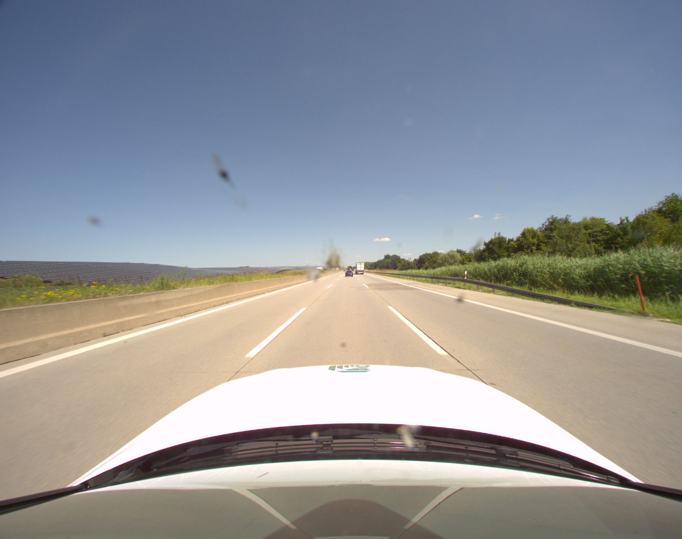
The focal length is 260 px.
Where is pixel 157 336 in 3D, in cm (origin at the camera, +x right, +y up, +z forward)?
(-456, -163, 617)

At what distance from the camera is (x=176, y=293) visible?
918cm

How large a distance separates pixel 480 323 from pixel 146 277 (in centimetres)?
1208

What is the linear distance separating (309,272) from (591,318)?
38.9 m

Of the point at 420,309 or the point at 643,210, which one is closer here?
the point at 420,309

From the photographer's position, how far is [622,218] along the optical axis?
97.6 feet

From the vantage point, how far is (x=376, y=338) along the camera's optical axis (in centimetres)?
564

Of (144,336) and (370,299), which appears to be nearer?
(144,336)

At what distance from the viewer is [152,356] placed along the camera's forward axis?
469 centimetres

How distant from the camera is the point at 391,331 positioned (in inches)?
244

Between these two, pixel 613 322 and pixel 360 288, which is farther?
pixel 360 288

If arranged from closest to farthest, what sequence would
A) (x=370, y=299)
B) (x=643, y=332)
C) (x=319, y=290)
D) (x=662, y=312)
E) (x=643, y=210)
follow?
1. (x=643, y=332)
2. (x=662, y=312)
3. (x=370, y=299)
4. (x=319, y=290)
5. (x=643, y=210)

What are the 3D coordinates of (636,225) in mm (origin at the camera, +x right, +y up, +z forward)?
(29340, 4177, 25737)

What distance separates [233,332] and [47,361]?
310 centimetres

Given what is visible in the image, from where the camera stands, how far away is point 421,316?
8147 mm

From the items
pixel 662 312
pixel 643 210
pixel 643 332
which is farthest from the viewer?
pixel 643 210

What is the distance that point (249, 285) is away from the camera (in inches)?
621

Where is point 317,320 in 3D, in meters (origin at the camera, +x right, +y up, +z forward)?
(-0.86, -1.57, 7.77)

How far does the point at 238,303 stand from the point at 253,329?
6.46 metres

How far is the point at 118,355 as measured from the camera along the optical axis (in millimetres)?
4735

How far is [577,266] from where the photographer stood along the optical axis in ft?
47.8

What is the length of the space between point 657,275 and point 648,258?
78 cm

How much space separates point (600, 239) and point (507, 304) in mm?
37991
